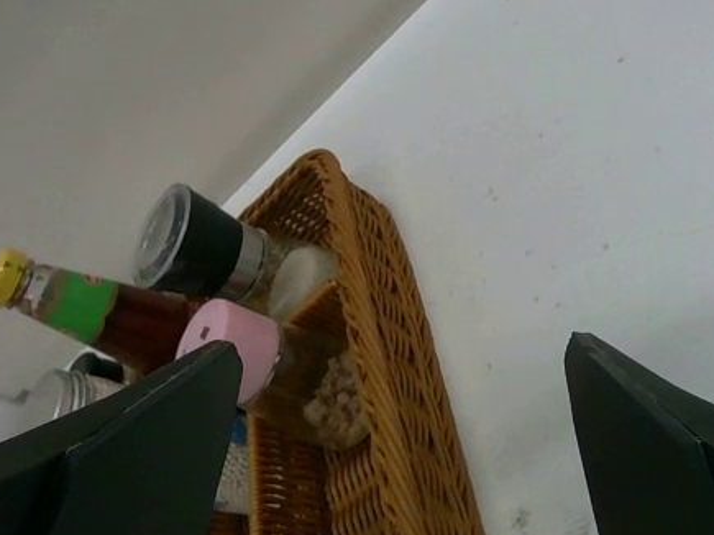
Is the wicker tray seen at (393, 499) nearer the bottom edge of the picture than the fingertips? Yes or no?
yes
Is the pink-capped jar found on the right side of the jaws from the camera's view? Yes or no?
no
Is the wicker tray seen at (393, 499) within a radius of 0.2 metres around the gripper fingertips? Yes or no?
yes
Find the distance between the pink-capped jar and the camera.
~0.344 metres
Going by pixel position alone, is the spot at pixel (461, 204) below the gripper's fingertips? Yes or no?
no
